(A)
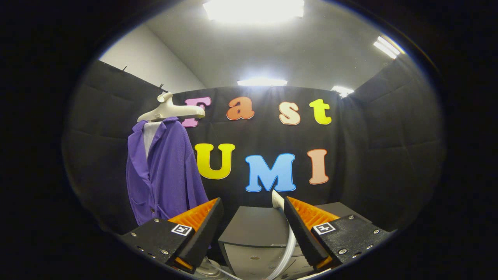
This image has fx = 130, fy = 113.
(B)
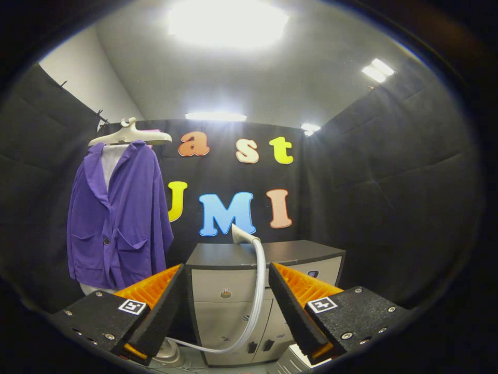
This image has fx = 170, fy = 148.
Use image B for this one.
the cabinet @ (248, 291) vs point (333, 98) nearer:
the cabinet @ (248, 291)
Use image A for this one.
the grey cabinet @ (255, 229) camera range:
14.2 in
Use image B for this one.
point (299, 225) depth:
45.1 in
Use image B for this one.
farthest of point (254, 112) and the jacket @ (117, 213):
point (254, 112)
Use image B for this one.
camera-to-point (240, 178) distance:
46.2 in
